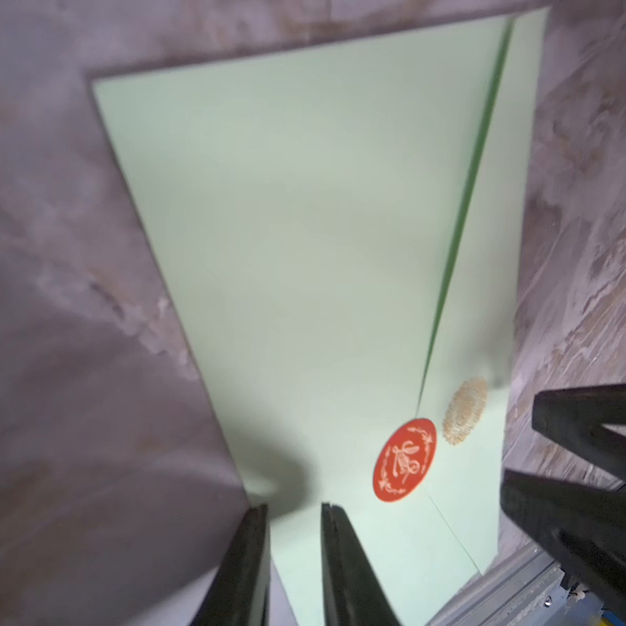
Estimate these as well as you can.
Q1. With a horizontal ruler's zero at the left edge of the photo, which has the larger reading, the light green envelope or the red seal?
A1. the red seal

Q2. Is it correct to say that the light green envelope sits farther from the camera than the red seal?
A2. no

Q3. Turn this photo 90° to the right: does the red seal end up below or above the light green envelope?
A3. below

Q4. Under the convention that brightness falls off with distance from the lens in a depth image, which object shows up more dimly, the red seal or the light green envelope?
A4. the red seal

